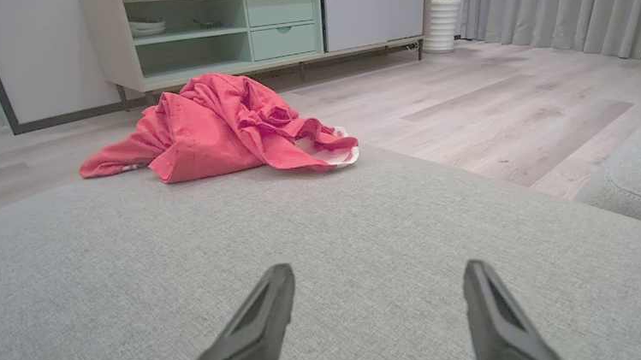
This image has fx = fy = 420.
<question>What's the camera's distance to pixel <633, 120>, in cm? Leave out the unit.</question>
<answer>170.4</answer>
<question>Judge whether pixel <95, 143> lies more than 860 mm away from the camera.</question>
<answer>Yep</answer>
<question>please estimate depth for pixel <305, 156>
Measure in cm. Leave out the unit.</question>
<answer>43.6</answer>
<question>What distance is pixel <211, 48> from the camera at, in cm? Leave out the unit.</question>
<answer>229.1</answer>
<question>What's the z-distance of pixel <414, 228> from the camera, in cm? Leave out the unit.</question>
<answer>31.0</answer>
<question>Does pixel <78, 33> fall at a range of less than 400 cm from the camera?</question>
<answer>Yep</answer>
